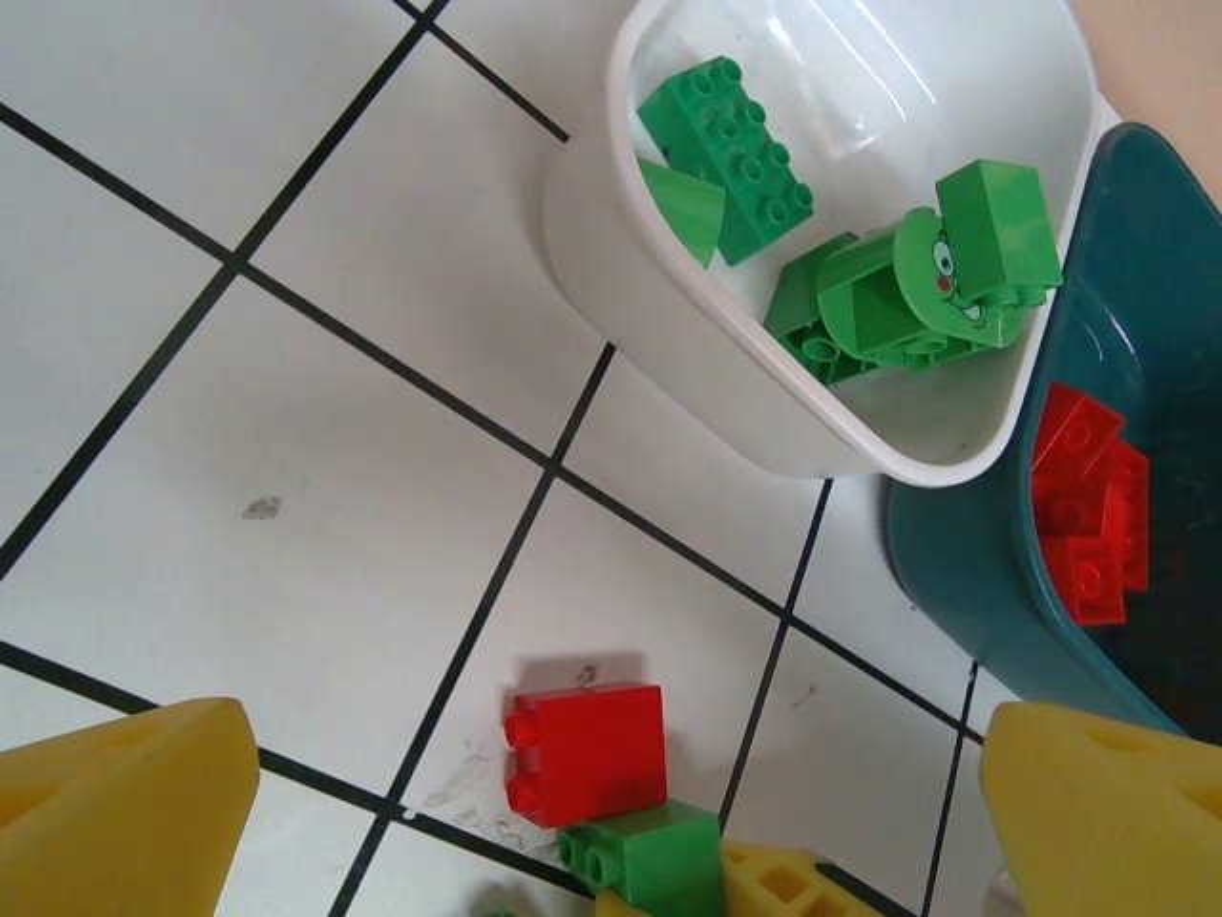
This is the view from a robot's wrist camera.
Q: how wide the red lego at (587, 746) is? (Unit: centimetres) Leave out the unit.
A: 4.1
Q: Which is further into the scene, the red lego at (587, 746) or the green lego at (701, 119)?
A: green lego
